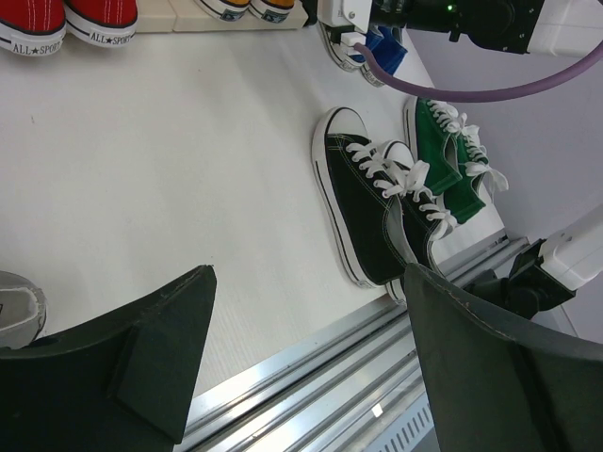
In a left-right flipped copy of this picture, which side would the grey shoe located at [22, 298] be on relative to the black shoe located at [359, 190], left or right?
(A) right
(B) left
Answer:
(A) right
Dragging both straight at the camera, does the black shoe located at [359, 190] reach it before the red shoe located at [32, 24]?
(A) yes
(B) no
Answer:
(B) no
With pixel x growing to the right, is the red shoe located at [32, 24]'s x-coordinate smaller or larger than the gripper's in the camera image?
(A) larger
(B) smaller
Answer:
(B) smaller
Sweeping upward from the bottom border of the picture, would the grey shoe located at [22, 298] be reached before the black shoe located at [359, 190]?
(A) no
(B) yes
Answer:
(B) yes
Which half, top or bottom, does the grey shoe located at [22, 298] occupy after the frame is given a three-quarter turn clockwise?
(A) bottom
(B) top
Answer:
(A) bottom
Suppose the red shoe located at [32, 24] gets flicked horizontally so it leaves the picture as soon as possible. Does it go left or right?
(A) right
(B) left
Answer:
(B) left
